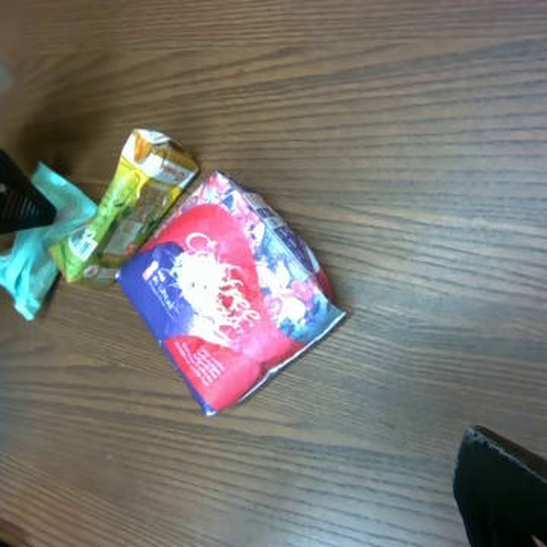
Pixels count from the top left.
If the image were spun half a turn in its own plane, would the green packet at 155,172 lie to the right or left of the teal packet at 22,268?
left
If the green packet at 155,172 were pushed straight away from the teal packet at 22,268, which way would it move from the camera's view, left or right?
right
